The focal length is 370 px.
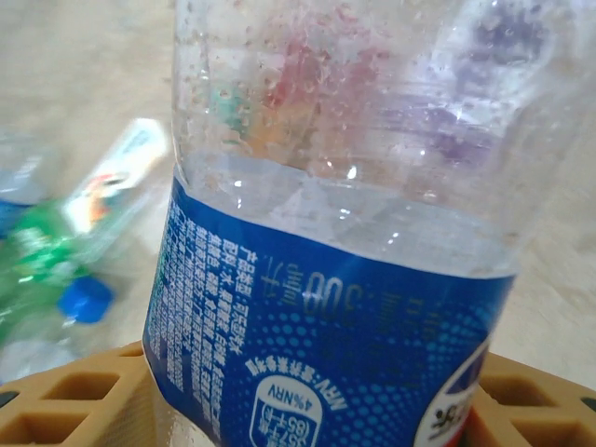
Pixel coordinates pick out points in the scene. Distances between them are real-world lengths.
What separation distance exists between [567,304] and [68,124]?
1.343 ft

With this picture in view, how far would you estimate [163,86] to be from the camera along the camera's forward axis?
0.301m

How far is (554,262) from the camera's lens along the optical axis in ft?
0.548

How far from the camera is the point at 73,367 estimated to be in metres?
0.071

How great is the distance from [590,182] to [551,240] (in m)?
0.032

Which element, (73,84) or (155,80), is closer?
(155,80)

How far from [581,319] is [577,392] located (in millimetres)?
123

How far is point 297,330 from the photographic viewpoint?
0.160 feet

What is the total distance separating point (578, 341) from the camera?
15.8 centimetres

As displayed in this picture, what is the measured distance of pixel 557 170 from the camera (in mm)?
169

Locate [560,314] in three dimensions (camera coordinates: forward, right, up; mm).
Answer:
(163, 118, -42)

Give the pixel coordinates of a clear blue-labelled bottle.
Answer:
(326, 307)

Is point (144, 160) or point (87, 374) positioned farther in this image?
point (144, 160)

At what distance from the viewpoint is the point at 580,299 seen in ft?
0.527

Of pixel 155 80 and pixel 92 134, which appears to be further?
pixel 92 134

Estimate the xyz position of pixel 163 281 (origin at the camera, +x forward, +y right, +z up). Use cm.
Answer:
(6.5, -2.3, -1.1)

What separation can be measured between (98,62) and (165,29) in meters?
0.084

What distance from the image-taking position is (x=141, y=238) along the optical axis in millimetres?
281
